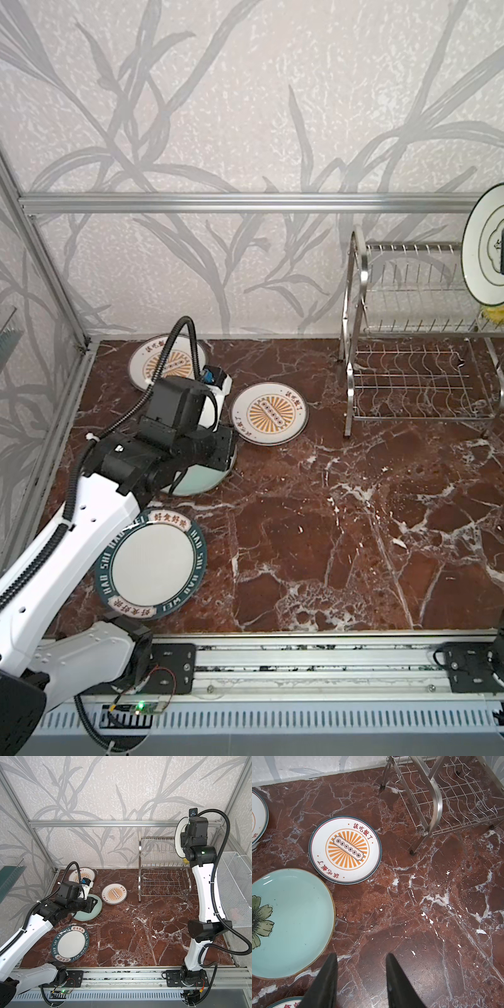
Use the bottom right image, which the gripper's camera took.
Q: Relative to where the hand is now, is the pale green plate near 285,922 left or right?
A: I'd say left.
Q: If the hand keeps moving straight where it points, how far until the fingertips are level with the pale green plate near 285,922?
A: About 0.164 meters.
